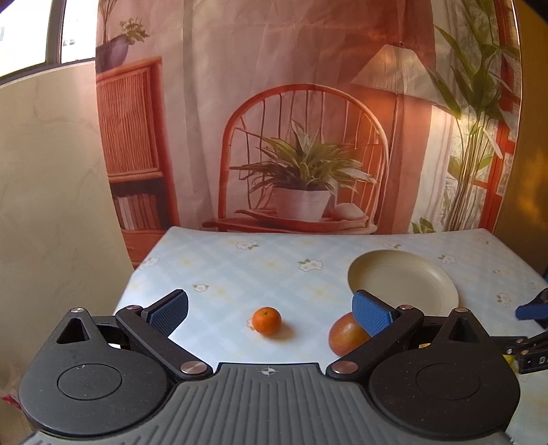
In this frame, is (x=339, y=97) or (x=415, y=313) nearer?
(x=415, y=313)

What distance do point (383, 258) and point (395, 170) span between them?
0.882 feet

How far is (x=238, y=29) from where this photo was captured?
42.1 cm

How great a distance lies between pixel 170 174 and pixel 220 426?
62.8 cm

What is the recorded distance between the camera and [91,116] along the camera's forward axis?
615 millimetres

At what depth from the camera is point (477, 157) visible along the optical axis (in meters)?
0.537

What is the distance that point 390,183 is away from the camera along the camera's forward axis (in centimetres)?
60.0

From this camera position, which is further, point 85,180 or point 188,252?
point 85,180

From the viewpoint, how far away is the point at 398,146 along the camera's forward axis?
0.547m

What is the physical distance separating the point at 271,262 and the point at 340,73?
0.428 m

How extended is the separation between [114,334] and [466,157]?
0.816 m

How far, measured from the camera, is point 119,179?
1.958 feet

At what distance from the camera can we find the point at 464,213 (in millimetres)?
627

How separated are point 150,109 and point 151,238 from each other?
35.8 cm

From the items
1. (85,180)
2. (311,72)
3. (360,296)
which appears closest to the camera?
(360,296)

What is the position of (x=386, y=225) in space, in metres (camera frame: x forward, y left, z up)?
(0.666, -0.331, 0.017)

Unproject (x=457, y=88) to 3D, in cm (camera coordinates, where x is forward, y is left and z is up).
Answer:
(45.1, -49.4, 37.0)

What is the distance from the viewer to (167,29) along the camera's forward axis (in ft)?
1.340

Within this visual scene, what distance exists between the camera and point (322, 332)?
32.8 centimetres

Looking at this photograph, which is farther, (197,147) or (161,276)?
(197,147)

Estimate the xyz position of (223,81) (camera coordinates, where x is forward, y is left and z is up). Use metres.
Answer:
(0.486, 0.095, 0.325)

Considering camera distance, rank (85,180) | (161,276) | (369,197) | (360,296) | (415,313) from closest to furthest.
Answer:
(415,313) < (360,296) < (161,276) < (369,197) < (85,180)

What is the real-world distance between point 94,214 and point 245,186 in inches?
22.32
